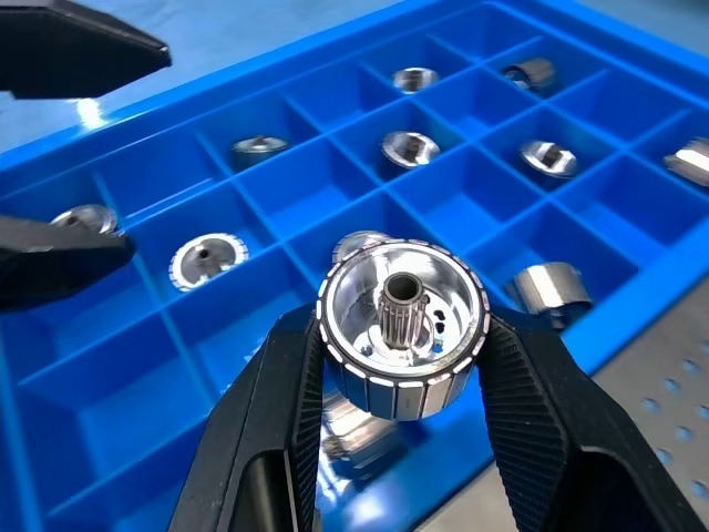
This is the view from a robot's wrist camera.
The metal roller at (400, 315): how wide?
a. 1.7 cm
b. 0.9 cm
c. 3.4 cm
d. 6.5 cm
c
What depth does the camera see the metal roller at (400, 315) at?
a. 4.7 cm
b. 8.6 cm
b
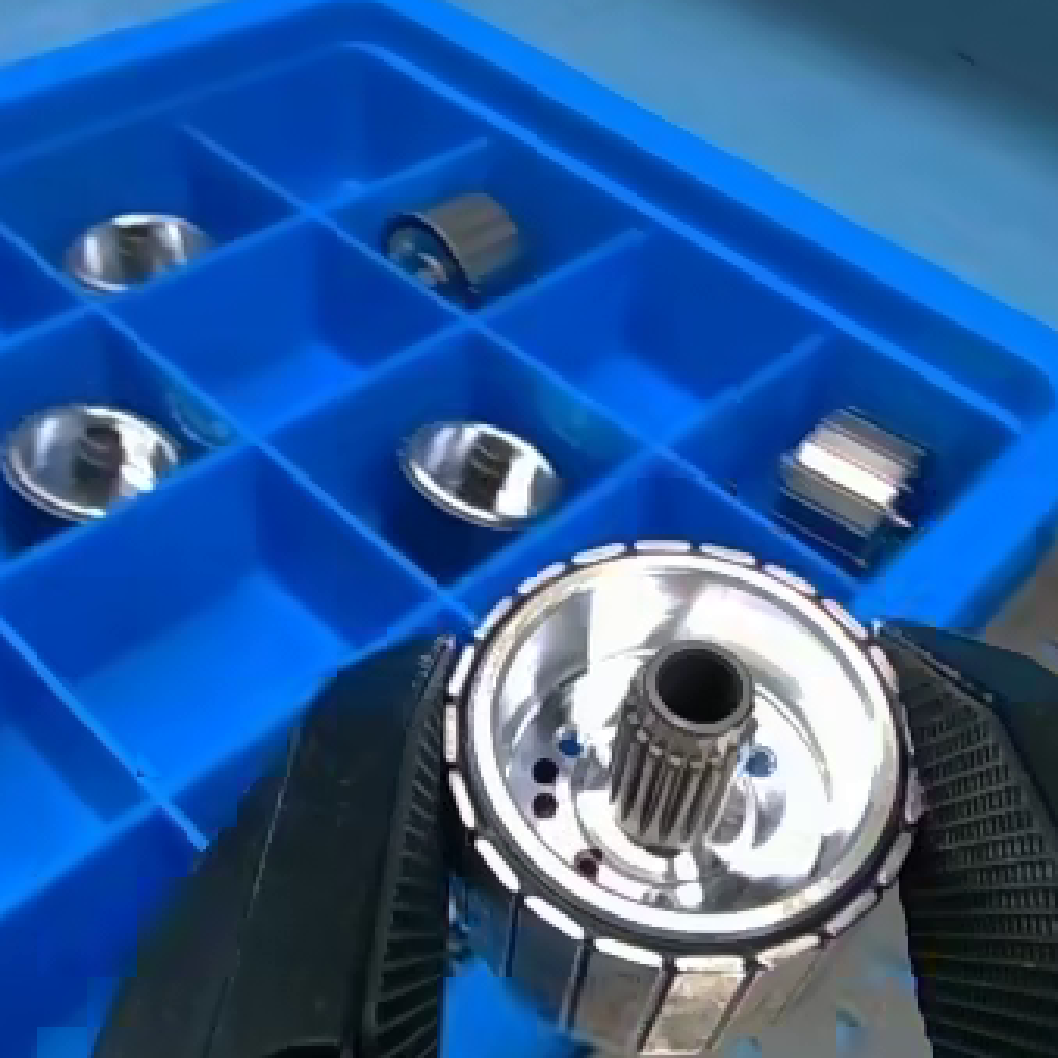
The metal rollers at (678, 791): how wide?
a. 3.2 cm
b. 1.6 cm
a
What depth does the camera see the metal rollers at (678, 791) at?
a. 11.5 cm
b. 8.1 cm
b
